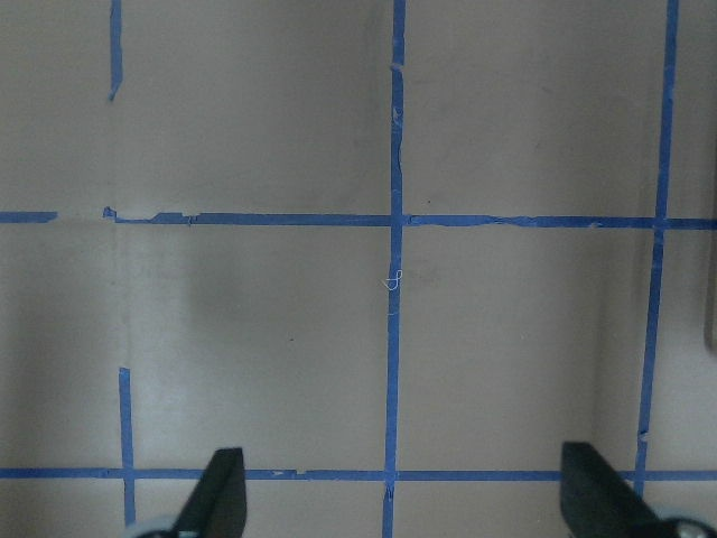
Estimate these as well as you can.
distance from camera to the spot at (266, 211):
45.9 centimeters
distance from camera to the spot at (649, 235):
46.7 centimeters
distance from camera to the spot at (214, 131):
45.1 centimeters
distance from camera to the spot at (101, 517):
48.7 centimeters
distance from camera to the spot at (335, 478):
48.7 centimeters
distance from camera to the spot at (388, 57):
44.7 centimeters
